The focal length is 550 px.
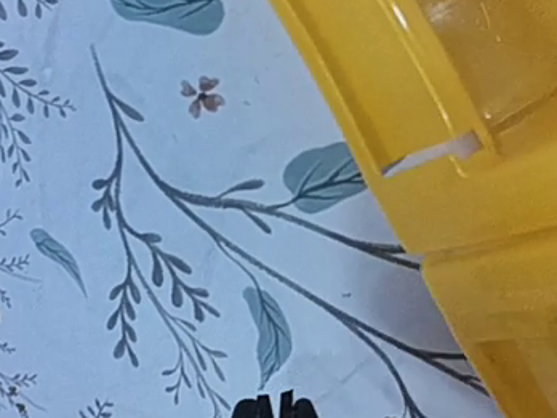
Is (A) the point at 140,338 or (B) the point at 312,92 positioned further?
(A) the point at 140,338

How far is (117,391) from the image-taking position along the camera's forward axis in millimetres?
151

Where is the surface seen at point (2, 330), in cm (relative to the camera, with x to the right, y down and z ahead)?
(-8.9, 4.2, 15.9)

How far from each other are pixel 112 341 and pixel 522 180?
12.3 cm

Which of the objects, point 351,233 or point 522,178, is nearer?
point 522,178

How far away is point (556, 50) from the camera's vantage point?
0.11 metres

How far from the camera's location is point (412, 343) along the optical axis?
128mm

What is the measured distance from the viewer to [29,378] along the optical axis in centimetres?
15.9

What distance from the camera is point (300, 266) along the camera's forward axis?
5.17 inches

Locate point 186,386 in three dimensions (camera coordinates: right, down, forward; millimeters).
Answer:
(-25, 49, 144)

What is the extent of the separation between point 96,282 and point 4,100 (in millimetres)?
61

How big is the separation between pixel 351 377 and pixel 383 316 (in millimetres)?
18

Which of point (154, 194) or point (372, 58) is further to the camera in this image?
point (154, 194)

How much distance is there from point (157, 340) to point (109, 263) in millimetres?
25

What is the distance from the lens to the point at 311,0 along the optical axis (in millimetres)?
82

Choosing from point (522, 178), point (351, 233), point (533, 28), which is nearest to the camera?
point (522, 178)

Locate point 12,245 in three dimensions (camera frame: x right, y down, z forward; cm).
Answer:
(-8.1, 1.3, 15.3)

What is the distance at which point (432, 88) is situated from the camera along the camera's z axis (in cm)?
7.0

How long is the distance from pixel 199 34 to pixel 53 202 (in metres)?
0.06

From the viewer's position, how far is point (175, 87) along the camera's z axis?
133 millimetres

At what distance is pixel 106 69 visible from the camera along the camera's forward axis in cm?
13.7

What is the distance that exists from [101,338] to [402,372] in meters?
0.08

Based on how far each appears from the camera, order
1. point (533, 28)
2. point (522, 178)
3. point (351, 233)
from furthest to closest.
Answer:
point (351, 233), point (533, 28), point (522, 178)
